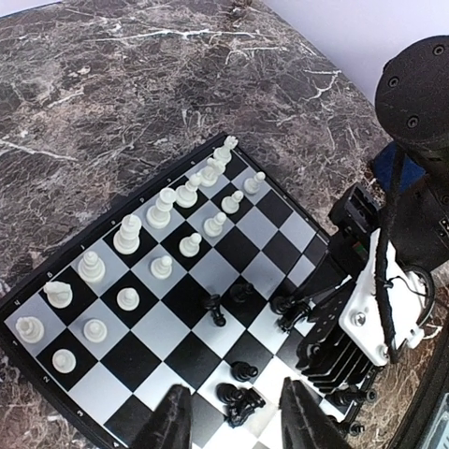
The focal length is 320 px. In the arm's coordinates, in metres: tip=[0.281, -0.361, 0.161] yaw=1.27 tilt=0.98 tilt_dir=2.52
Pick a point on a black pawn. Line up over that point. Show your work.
Black pawn: pixel (242, 371)
Spot straight below the gripper: (157, 387)
Error right in the image ≈ 0.061 m
Error up in the image ≈ 0.014 m
Image right, in the arm's axes = (cos(yaw), sin(yaw)) = (cos(1.27), sin(1.27)) = (0.296, 0.955)
Image up, in the arm's axes = (-sin(yaw), cos(yaw)) = (-0.955, 0.296)
Move = error right × image right + error up × image up = 0.061 × (0.296, 0.955) + 0.014 × (-0.955, 0.296) = (0.005, 0.062) m
Target = tip + move = (0.281, -0.361) + (0.005, 0.062) = (0.286, -0.299) m
Distance to move = √(0.005² + 0.062²) = 0.062 m
Already lined up (within 0.02 m)? 0.062 ≥ 0.02, so no
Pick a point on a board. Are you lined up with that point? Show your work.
Board: pixel (159, 345)
Spot straight below the gripper: (157, 387)
Error right in the image ≈ 0.001 m
Error up in the image ≈ 0.031 m
Image right, in the arm's axes = (cos(yaw), sin(yaw)) = (cos(1.27), sin(1.27)) = (0.296, 0.955)
Image up, in the arm's axes = (-sin(yaw), cos(yaw)) = (-0.955, 0.296)
Move = error right × image right + error up × image up = 0.001 × (0.296, 0.955) + 0.031 × (-0.955, 0.296) = (-0.029, 0.010) m
Target = tip + move = (0.281, -0.361) + (-0.029, 0.010) = (0.252, -0.351) m
Distance to move = √((-0.029)² + 0.010²) = 0.031 m
Lined up (within 0.02 m)? 0.031 ≥ 0.02, so no
